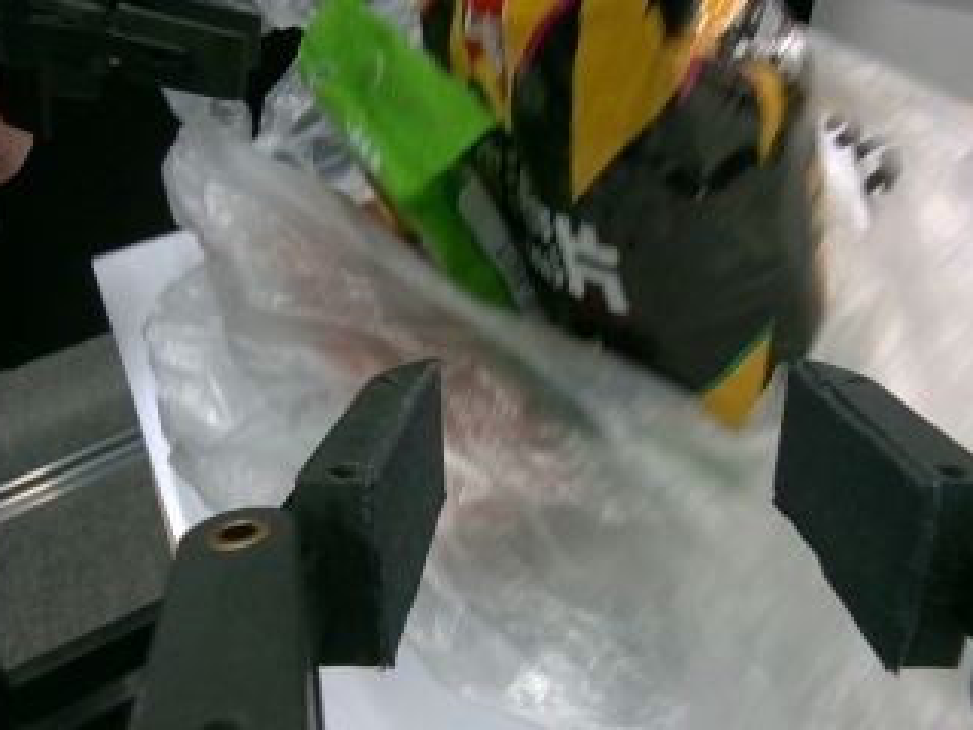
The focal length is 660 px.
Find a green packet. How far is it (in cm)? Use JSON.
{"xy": [412, 117], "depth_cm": 15.9}
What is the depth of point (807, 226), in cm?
13.8
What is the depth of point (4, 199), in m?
1.031
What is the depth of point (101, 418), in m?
1.264
